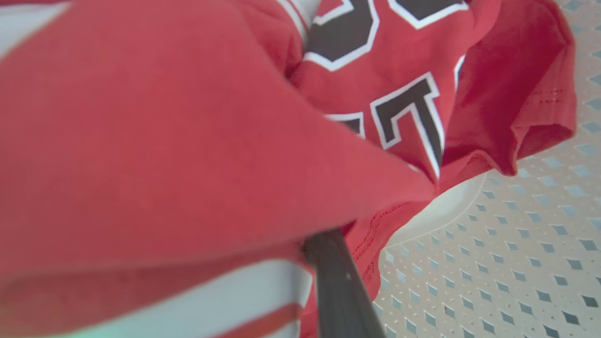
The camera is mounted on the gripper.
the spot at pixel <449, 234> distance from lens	20 cm
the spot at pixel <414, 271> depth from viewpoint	18 cm
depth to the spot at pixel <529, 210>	17 cm
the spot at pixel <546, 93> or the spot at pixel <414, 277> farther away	the spot at pixel <414, 277>
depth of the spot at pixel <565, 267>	15 cm
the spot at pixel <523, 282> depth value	15 cm
